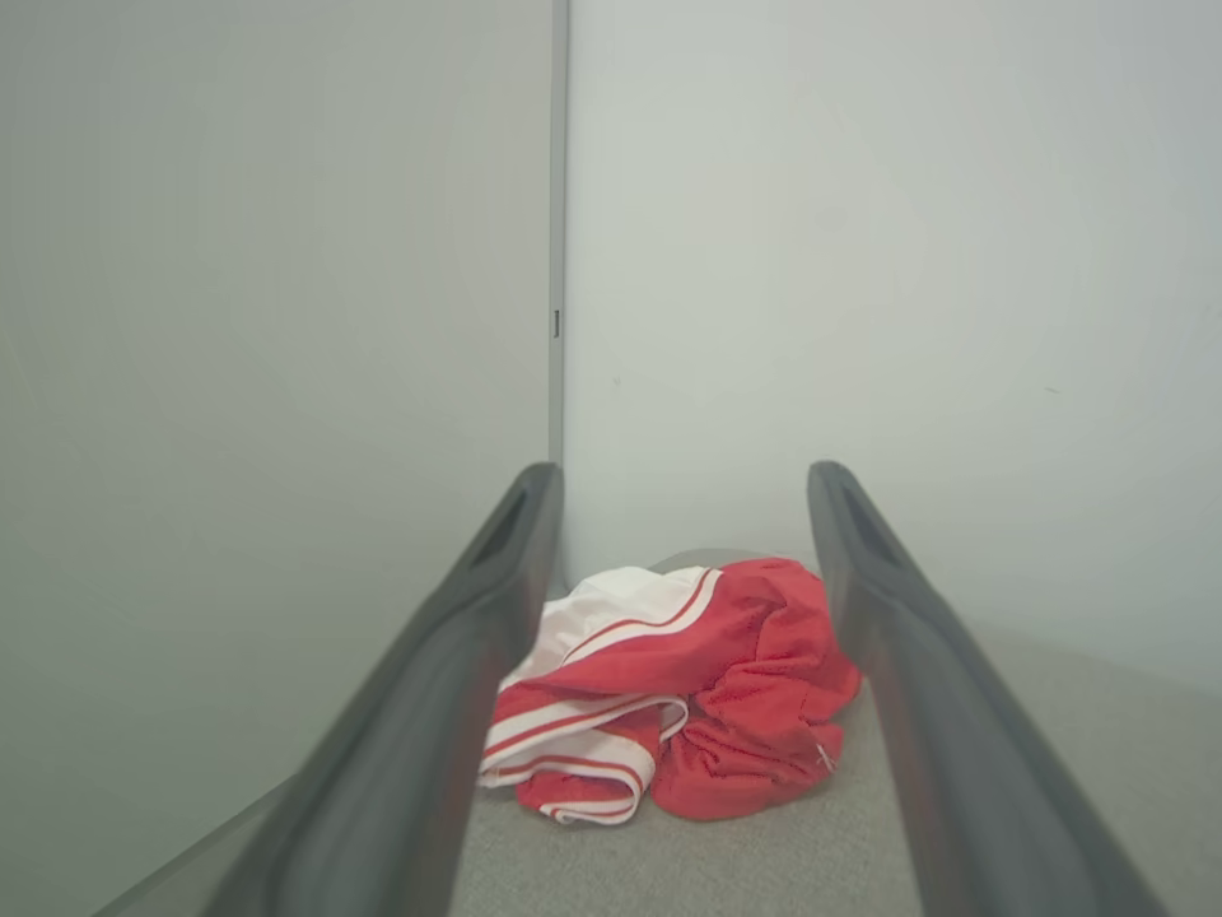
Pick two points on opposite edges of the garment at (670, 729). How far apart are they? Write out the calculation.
Physical size: about 13.9 cm
Endpoints: (660, 574), (677, 815)
Size in the image = sqrt((677 - 660)^2 + (815 - 574)^2) = 242 px
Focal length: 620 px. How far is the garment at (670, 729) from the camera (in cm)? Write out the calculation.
Distance = focal length * physical size / size in the image = 620 * 13.9 / 242 = 35.6 cm
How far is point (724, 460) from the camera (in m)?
0.806
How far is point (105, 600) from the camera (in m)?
0.476
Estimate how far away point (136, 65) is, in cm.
42.2
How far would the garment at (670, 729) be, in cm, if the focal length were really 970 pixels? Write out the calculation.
Distance = focal length * physical size / size in the image = 970 * 13.9 / 242 = 55.7 cm
